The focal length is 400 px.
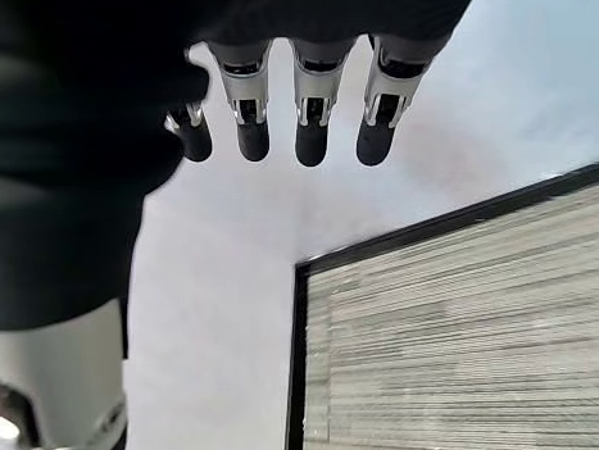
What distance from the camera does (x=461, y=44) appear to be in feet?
1.573

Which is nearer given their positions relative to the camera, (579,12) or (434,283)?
(579,12)

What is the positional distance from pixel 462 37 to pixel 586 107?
20.3cm

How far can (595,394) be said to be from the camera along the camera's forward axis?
569 mm

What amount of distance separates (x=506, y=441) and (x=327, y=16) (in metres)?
0.726

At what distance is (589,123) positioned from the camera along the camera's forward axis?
0.563 m

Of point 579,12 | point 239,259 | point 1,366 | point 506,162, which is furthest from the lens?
point 239,259

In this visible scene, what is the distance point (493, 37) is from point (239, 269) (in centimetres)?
60.7

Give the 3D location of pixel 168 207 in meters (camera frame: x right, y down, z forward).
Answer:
(-0.258, -0.035, 0.789)

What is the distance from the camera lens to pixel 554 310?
63.7 centimetres

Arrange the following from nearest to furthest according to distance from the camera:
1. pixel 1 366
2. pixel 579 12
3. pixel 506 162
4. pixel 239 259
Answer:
1. pixel 1 366
2. pixel 579 12
3. pixel 506 162
4. pixel 239 259

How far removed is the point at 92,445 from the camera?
7.2 centimetres

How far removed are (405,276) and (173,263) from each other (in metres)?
0.466

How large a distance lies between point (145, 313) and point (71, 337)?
683 millimetres

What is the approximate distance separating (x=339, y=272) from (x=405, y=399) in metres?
0.321

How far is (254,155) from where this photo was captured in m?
0.182

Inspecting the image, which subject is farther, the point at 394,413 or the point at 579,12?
the point at 394,413

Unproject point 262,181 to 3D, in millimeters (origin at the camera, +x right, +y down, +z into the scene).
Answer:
(-65, -75, 705)

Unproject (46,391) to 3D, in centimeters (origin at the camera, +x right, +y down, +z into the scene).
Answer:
(-4.3, 2.8, 6.5)

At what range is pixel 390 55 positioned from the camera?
11.7 centimetres

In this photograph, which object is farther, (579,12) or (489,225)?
(489,225)

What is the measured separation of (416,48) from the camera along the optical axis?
10.4 centimetres

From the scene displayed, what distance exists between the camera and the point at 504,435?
62.2 centimetres
